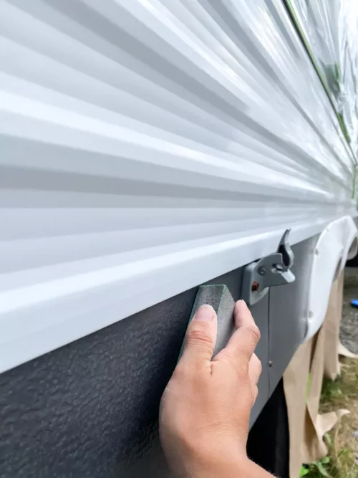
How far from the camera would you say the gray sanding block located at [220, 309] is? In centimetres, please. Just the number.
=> 65.0
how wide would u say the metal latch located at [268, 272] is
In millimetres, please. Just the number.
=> 44
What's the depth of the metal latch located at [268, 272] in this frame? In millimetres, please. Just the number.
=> 792
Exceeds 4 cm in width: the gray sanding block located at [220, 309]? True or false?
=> true
